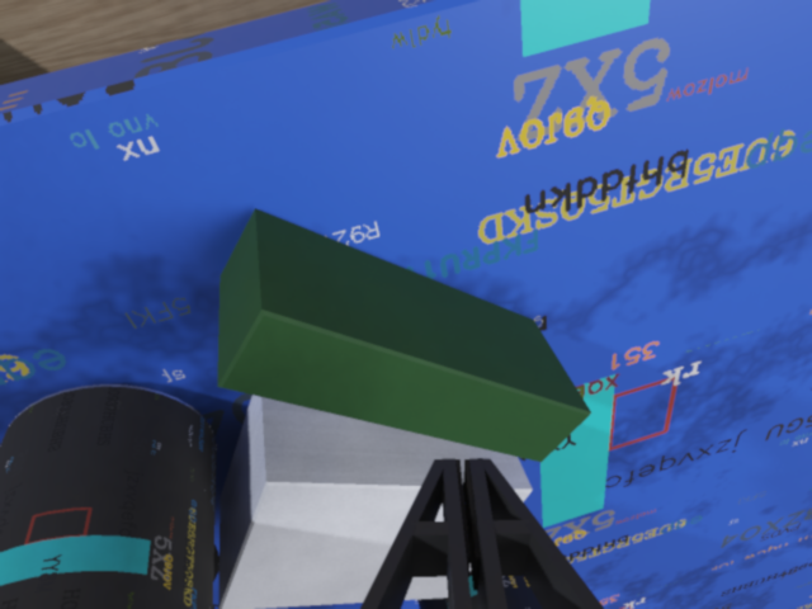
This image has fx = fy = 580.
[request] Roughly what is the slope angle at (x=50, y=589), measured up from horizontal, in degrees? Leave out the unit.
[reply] 90
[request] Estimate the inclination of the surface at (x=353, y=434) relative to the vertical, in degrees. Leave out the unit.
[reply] 0
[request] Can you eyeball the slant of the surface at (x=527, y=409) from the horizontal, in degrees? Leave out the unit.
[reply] 0
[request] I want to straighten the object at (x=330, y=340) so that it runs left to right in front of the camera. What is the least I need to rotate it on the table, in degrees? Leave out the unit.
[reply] 33
